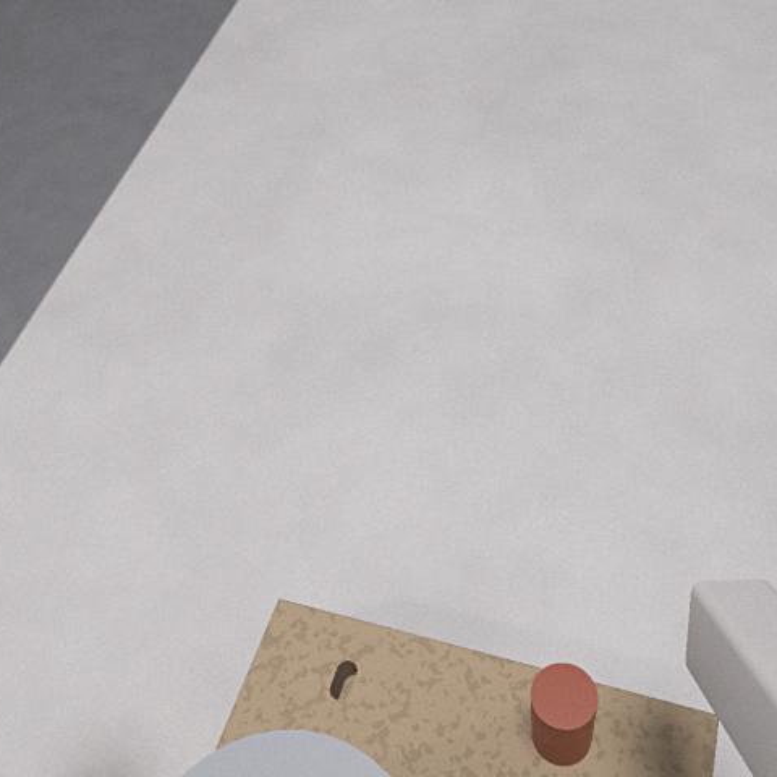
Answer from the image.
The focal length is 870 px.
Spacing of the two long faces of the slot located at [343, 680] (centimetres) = 0.5
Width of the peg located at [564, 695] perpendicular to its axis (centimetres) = 1.3
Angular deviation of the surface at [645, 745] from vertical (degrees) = 90
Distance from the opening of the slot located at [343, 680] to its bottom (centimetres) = 1.0
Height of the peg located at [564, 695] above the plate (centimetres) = 2.6
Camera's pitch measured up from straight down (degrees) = 38
